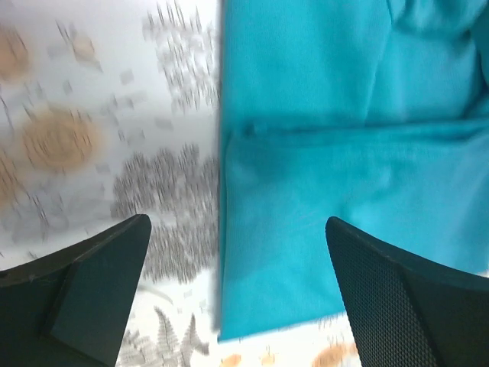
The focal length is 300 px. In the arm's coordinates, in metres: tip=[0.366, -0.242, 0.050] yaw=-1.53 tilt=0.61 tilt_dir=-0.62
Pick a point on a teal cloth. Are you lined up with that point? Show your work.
Teal cloth: at (355, 105)
Spot straight below the gripper: (217, 200)
Error right in the image ≈ 0.080 m
Error up in the image ≈ 0.051 m
Image right, in the arm's axes = (cos(yaw), sin(yaw)) = (cos(-1.53), sin(-1.53)) = (0.041, -0.999)
Image up, in the arm's axes = (-sin(yaw), cos(yaw)) = (0.999, 0.041)
Move = error right × image right + error up × image up = 0.080 × (0.041, -0.999) + 0.051 × (0.999, 0.041) = (0.054, -0.078) m
New position = tip + move = (0.366, -0.242) + (0.054, -0.078) = (0.420, -0.320) m
Distance to move = √(0.054² + (-0.078)²) = 0.095 m
Lined up (within 0.02 m)? 0.095 ≥ 0.02, so no
